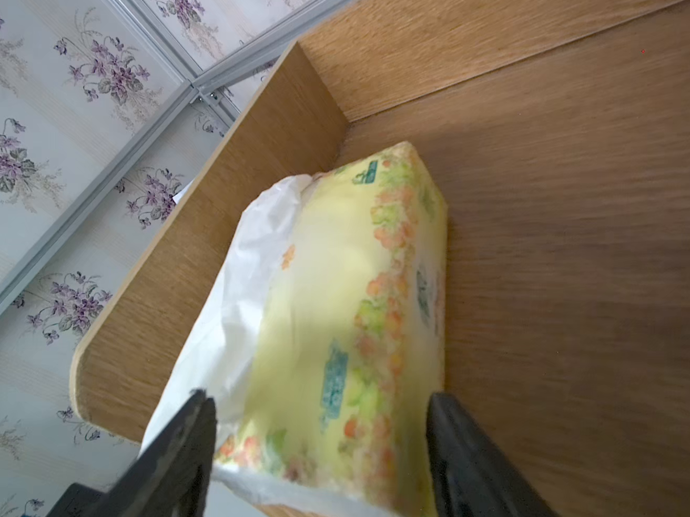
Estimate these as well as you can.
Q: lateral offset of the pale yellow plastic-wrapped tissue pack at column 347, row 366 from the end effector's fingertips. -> right: 9 mm
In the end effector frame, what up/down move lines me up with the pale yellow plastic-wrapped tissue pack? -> up: 6 mm
